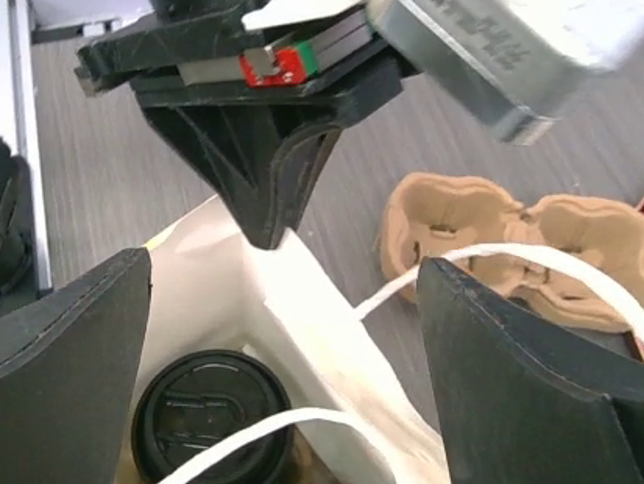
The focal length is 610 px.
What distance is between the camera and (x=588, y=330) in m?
0.511

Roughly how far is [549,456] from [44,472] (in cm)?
7.0

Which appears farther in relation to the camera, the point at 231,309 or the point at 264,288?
the point at 231,309

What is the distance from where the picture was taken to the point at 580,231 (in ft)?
1.665

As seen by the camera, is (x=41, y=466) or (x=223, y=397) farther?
(x=223, y=397)

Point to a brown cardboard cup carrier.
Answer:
(524, 239)

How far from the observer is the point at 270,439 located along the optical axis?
32.8cm

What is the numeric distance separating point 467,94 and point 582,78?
0.024 m

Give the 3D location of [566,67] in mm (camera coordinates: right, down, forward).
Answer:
(41, -29, 101)

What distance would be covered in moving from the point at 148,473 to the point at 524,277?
0.977 ft

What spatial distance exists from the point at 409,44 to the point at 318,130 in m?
0.048

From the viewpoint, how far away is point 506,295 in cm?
45.1

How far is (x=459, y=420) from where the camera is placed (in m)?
0.120

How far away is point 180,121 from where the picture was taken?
213mm

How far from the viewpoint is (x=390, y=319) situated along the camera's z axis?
50.4 cm

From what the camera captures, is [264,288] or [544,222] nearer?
[264,288]

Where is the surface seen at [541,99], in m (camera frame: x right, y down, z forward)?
(0.039, -0.026, 0.109)

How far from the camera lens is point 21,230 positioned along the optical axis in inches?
19.35
